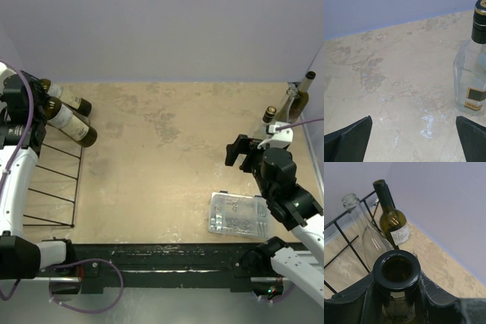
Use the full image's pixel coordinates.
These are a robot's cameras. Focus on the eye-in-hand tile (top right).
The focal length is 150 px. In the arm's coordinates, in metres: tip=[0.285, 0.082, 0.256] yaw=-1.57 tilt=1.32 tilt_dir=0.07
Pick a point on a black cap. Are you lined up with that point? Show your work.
Black cap: at (485, 25)
Going straight down, the gripper lands at: (439, 152)
Gap right in the picture ≈ 0.089 m
Gap up in the picture ≈ 0.094 m
Picture right, in the arm's axes = (cos(yaw), sin(yaw)) = (cos(-1.57), sin(-1.57)) = (0.001, -1.000)
Picture up, in the arm's axes = (-sin(yaw), cos(yaw)) = (1.000, 0.001)
Move = gap right · picture right + gap up · picture up = 0.089 · (0.001, -1.000) + 0.094 · (1.000, 0.001) = (0.094, -0.089) m
Goal = tip + move = (0.285, 0.082) + (0.094, -0.089) = (0.379, -0.007) m
Length of the move = √(0.094² + (-0.089)²) = 0.129 m
Lined up (within 0.02 m)? 0.129 ≥ 0.02, so no
